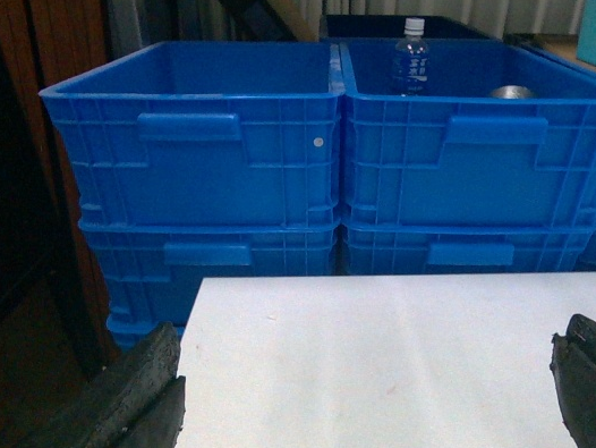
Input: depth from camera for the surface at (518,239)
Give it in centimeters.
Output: 53.8
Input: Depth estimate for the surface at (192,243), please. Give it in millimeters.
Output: 548
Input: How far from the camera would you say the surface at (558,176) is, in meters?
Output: 0.497
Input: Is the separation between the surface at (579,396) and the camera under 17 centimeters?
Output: yep
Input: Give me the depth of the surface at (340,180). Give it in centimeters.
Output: 55.0
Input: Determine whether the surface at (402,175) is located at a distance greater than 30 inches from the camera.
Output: nope
